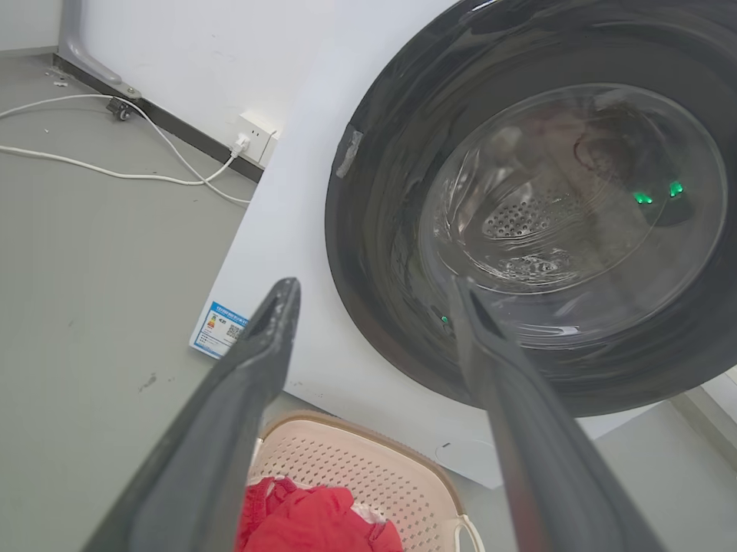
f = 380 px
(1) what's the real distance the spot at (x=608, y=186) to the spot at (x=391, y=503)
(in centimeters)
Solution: around 52.1 cm
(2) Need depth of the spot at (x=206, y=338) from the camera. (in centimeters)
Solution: around 58.7 cm
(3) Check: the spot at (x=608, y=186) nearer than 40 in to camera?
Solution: yes
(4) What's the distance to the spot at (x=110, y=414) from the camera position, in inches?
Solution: around 20.4 in
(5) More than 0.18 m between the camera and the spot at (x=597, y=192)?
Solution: yes
